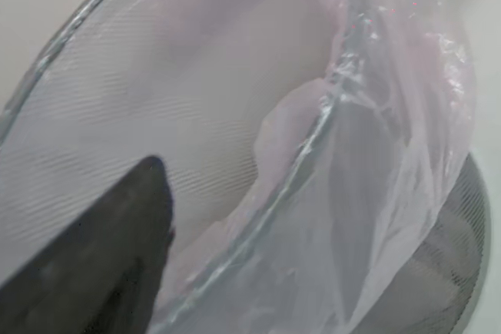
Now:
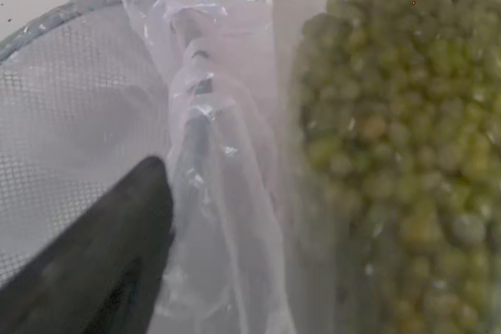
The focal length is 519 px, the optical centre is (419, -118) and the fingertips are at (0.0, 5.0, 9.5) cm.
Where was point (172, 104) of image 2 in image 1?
out of view
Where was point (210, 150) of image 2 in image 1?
[369, 6]
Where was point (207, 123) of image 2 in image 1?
out of view
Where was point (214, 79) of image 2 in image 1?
out of view
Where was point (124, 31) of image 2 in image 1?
out of view
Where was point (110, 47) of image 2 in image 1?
out of view
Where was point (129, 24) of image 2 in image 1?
out of view
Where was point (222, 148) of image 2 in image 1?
[376, 6]
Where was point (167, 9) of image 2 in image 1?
out of view
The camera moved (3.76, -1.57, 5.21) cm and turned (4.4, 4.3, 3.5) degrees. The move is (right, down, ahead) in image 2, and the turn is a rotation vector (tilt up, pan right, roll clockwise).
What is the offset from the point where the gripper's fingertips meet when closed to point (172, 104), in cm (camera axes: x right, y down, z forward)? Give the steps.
Match in image 1: out of view, so can't triangulate
Estimated depth ≈ 20.2 cm
Right of the camera ≈ -9.6 cm
Down from the camera ≈ 8.1 cm
From the fingertips = (right, down, depth) − fingertips = (-9.6, 8.1, 20.2) − (0.0, 5.0, 9.5) = (-9.6, 3.1, 10.7) cm
Is that point where the fingertips would close? no
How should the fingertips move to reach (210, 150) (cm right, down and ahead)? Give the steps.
Match in image 1: (369, 6)
Lens distortion: small
With the camera's turn undone = (369, 6) rotated by (-4.4, -4.3, -3.5) degrees = (337, 55)
Parallax in x = 337 − 210 = 127 px
Pixels from centre = 337 − 419 = -82 px
Depth = (focal length × move right − pixels from centre × move ahead) / parallax = (519 × 3.76 − (-82) × 5.21) / 127 = (1951.44 − (-427.22)) / 127 = 2378.66 / 127 = 18.7 cm
Right of the camera ≈ -7.6 cm
Down from the camera ≈ 9.1 cm
From the fingertips = (right, down, depth) − fingertips = (-7.6, 9.1, 18.7) − (0.0, 5.0, 9.5) = (-7.6, 4.1, 9.2) cm
Is that point where the fingertips would close? no
